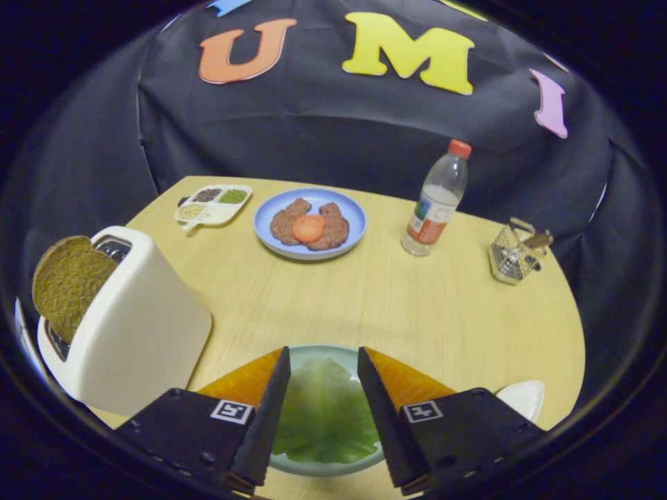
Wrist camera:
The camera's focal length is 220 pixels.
**Question:** Quick one: depth of the tomato slice at pixel (309,228), in cm? Round it.
**Answer:** 39

**Question:** Find the distance between the bench at pixel (377,305) and the camera. Use cm. Round it.
**Answer:** 30

**Question:** How much farther than the spot at pixel (252,238) is the spot at pixel (491,169) from the camera, in cm? Round it.
**Answer:** 13

